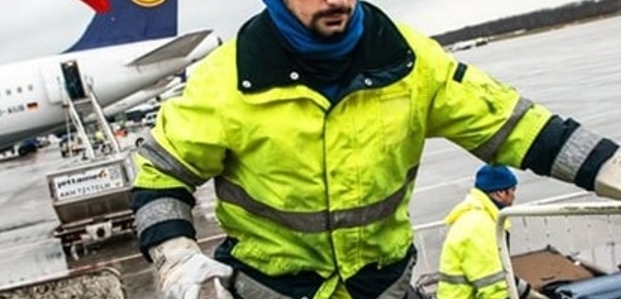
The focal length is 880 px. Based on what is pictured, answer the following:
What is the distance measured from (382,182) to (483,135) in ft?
1.11

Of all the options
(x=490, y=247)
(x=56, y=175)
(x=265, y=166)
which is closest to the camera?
(x=265, y=166)

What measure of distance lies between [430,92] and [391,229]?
427 mm

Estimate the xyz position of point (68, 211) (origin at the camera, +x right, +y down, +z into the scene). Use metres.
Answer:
(-4.08, 1.04, 14.90)

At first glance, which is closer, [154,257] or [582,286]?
[154,257]

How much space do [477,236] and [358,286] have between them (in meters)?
2.60

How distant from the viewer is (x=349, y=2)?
2.44 meters

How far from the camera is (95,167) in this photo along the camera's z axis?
15.2 m

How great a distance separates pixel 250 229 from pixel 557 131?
94 cm

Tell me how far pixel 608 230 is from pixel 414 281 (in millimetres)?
1711

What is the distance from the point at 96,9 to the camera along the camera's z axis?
948cm

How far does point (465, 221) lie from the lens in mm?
5135

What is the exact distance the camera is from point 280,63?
2430mm

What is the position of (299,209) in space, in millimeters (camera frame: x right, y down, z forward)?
(-30, 169, 2482)

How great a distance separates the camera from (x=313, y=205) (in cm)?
247

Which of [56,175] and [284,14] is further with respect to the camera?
[56,175]

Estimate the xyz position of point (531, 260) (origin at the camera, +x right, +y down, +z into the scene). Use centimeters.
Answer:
(171, 86, 682)

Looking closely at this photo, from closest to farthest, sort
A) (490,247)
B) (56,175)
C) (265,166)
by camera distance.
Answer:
(265,166) < (490,247) < (56,175)

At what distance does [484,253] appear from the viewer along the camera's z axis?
16.4ft

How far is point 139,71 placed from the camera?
26.3 m

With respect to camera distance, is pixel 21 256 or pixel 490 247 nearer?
pixel 490 247

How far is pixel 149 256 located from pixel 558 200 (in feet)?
18.9

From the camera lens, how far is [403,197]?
8.78ft
